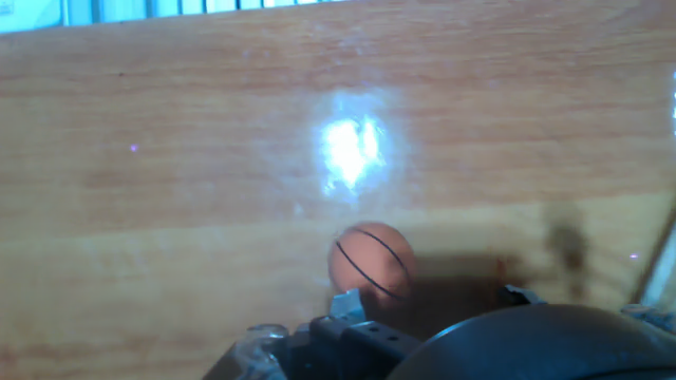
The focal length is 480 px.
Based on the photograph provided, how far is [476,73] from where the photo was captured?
1.200 feet

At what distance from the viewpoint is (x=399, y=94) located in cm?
36.8

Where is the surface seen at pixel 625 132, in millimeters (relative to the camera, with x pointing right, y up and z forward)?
(210, 45, 359)

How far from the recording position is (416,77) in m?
0.368

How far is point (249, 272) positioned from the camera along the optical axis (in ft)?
1.212

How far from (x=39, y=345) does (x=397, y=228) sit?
294 mm

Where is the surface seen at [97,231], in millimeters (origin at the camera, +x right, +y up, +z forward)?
(-193, -30, 376)

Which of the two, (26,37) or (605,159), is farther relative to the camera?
(26,37)

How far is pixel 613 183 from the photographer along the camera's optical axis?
35.8cm

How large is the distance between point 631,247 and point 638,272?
19 millimetres

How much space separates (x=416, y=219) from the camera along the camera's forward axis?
0.365 meters

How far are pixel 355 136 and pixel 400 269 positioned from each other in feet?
0.353

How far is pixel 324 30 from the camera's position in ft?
1.221

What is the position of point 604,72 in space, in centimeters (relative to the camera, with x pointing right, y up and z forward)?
(19.5, 9.1, 36.1)

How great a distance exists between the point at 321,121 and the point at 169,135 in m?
0.120

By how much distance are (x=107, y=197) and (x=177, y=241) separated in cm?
6.6

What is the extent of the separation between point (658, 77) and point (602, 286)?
0.162 m

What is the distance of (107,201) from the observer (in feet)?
1.234

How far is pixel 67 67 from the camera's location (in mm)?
381
